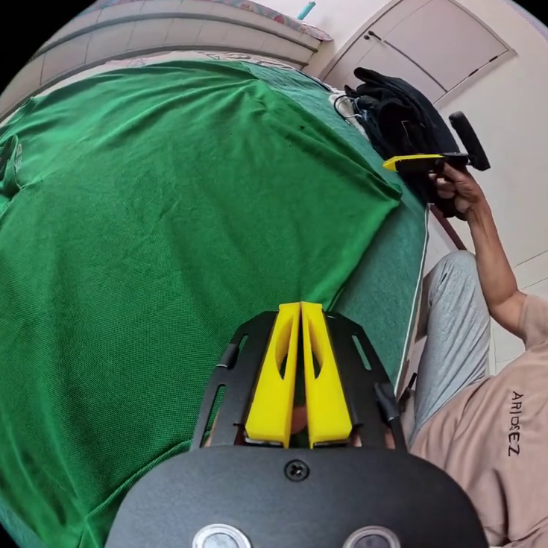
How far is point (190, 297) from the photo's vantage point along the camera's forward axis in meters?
0.15

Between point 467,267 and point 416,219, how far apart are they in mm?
163

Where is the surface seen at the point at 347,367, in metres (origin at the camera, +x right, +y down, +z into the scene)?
(0.029, 0.037, 0.075)

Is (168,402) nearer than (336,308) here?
Yes

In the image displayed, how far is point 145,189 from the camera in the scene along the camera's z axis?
176 millimetres

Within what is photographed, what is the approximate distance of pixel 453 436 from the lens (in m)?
0.20

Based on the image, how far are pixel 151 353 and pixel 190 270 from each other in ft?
0.22

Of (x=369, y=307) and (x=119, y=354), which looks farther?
(x=369, y=307)

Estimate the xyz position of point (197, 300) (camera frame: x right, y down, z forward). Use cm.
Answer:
(-5.7, 1.8, 15.2)

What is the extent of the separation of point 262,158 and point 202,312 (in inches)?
8.62

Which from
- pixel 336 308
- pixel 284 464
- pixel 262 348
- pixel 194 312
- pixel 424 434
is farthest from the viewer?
pixel 424 434

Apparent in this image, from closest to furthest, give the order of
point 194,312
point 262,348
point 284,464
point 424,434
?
point 284,464, point 262,348, point 194,312, point 424,434

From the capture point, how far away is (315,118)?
0.39 m

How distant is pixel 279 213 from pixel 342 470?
0.23 m

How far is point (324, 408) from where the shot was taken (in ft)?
0.20

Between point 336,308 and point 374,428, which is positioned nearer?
point 374,428

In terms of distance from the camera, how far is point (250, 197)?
224mm

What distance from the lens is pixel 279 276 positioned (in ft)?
0.63

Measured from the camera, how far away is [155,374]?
0.12m

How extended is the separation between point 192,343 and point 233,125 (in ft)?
1.00

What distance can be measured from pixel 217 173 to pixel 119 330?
7.18 inches

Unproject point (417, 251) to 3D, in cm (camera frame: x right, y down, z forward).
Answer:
(27.4, -5.3, 34.7)

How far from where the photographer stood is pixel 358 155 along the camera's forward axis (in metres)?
0.38
